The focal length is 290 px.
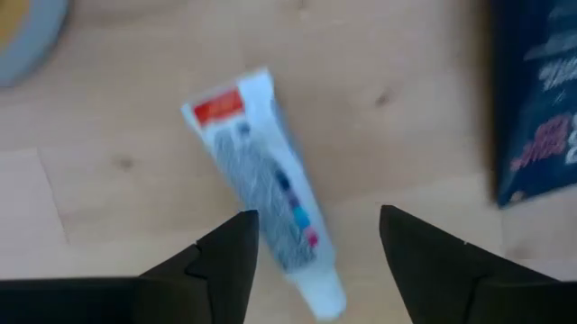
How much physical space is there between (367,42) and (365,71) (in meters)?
0.011

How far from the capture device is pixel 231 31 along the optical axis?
116 mm

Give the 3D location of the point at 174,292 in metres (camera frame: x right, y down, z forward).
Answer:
(-0.018, 0.020, 0.046)

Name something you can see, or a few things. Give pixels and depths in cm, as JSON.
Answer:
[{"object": "white toothpaste tube", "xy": [266, 194], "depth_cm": 11.4}]

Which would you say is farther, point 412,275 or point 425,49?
point 425,49

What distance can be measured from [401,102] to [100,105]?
0.125 metres

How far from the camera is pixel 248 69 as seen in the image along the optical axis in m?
0.118

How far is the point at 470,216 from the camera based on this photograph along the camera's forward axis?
0.432 feet

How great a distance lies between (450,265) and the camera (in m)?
0.066

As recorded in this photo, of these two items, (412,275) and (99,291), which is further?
(412,275)

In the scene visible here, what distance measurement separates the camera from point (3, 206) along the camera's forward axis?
125 millimetres

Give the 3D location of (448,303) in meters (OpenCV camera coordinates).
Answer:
(0.037, 0.033, 0.068)

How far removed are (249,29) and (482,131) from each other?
107mm

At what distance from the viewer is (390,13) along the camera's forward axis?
116 mm

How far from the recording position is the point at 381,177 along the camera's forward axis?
127 millimetres

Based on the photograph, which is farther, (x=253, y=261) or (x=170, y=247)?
(x=170, y=247)

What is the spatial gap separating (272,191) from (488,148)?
3.75 inches

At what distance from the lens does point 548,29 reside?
0.096m
